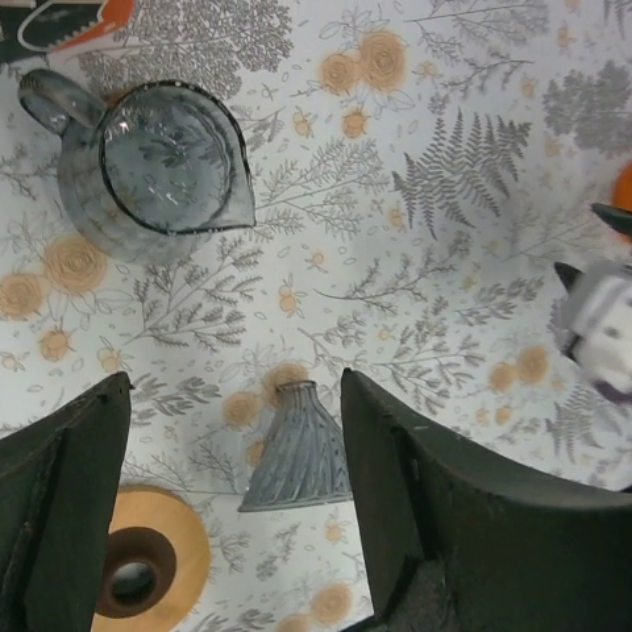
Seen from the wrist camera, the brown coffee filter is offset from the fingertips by 56 millimeters left.
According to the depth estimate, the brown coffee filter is 365 millimeters from the camera.
